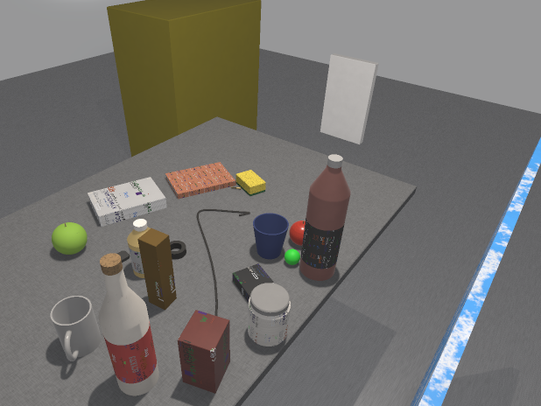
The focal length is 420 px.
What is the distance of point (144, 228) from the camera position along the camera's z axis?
3.024ft

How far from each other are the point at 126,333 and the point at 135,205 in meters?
0.579

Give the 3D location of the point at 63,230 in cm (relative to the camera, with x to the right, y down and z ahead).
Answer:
(-50.5, 6.7, 98.8)

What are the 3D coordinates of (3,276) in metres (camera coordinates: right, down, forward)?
(-0.637, 0.174, 0.954)

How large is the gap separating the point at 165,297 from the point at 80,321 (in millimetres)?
188

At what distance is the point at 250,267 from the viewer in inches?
39.00

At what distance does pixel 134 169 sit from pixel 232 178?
34.1 centimetres

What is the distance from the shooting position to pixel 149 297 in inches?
35.61

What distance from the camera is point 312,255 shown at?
96.5cm

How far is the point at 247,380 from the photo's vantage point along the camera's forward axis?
30.51 inches

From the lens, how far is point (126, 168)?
4.547ft

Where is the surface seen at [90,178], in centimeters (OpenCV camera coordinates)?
(-58.3, -7.8, 132.1)

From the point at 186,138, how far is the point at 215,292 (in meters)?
0.811

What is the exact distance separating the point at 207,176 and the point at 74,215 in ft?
1.356

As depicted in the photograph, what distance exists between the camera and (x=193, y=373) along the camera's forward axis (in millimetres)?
732

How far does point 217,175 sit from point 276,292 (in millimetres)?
617

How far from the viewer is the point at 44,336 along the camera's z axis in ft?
2.704

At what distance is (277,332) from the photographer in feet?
2.665
